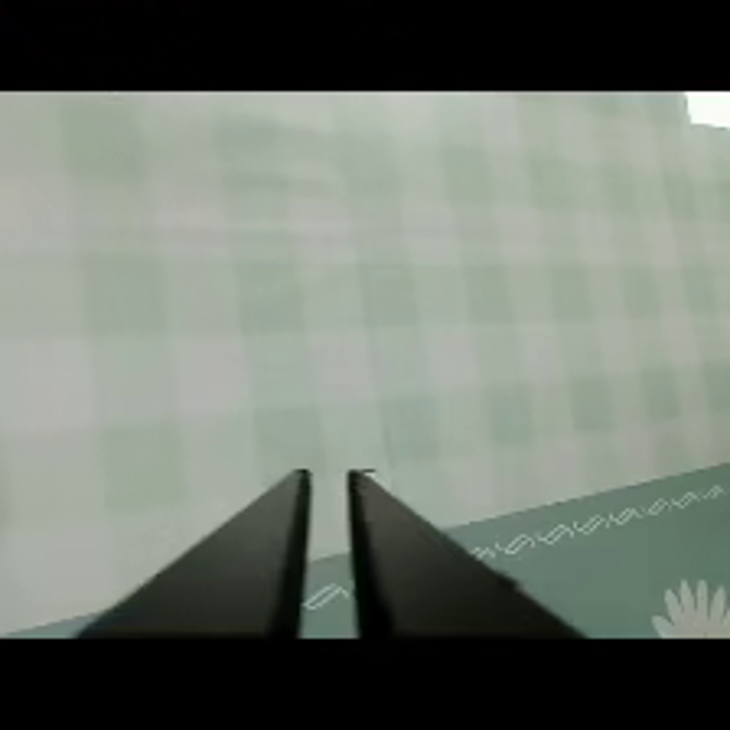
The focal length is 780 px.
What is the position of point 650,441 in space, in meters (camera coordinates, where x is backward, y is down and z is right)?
(-0.549, 0.045, 0.217)

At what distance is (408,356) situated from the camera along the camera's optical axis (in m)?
0.447

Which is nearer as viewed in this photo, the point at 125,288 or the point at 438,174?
the point at 125,288

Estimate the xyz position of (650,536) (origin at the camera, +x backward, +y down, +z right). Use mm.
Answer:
(-530, 107, 210)

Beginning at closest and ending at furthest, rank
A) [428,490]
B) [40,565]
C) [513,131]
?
[40,565]
[428,490]
[513,131]

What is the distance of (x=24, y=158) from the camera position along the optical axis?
34.9 centimetres

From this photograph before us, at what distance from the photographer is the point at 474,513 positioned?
0.453 metres

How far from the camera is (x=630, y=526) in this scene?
0.522m

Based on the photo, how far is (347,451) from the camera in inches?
16.30

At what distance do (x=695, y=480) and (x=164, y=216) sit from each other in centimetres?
42.0

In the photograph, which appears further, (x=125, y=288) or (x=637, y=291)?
(x=637, y=291)

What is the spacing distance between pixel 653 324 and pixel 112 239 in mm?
397

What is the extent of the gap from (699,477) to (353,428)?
11.78 inches

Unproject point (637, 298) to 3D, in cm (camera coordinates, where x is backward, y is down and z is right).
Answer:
(-57.0, -5.8, 21.6)

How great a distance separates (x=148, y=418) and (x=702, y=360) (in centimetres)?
43.8

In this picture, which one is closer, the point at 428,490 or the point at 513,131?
the point at 428,490

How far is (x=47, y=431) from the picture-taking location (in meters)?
0.335

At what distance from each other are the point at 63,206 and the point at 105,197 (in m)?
0.021

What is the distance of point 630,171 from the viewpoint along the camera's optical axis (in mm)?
591

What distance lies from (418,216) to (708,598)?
33.7 centimetres

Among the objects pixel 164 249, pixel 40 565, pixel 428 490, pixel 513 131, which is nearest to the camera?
pixel 40 565

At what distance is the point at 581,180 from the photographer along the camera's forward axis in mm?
558

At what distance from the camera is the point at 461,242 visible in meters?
0.484
